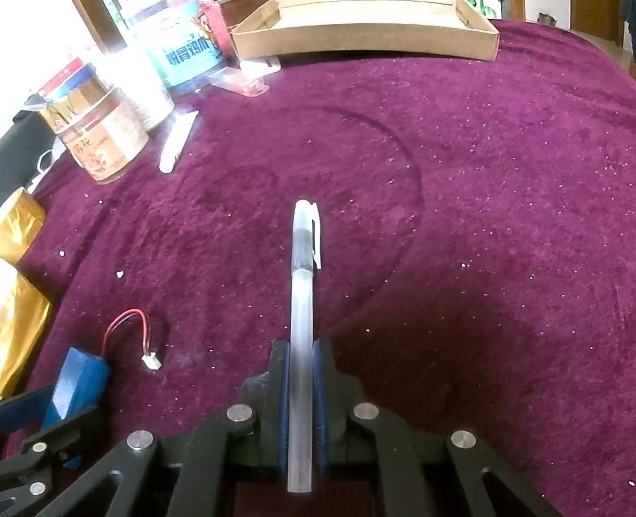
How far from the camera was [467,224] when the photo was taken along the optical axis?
155mm

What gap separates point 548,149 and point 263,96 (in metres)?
0.27

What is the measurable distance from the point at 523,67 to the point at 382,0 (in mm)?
263

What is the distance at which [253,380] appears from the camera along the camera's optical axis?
94 millimetres

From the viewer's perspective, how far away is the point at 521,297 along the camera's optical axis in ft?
0.41

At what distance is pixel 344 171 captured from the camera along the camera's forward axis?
199mm

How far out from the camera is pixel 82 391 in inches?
4.85

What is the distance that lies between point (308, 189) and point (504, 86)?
0.727 ft

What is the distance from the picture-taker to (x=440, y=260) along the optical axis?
5.75 inches

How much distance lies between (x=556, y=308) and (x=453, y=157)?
11.4 cm

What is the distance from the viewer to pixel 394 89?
0.833ft

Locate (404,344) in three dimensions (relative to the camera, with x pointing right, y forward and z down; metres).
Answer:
(0.036, 0.127, 0.036)

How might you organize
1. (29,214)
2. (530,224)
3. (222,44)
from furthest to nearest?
(222,44)
(29,214)
(530,224)

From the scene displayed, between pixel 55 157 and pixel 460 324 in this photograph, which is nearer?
pixel 460 324

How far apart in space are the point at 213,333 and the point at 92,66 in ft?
0.97

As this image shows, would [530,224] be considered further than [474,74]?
No

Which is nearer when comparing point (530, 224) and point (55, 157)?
point (530, 224)

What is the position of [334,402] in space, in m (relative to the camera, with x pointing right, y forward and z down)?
(0.005, 0.083, 0.040)

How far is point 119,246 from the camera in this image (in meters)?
0.21

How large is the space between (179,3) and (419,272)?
408 millimetres

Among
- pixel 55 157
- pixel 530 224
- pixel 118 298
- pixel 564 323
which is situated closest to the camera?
pixel 564 323

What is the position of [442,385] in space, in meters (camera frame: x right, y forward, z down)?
(0.050, 0.113, 0.049)

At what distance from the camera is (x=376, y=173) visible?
0.19 meters
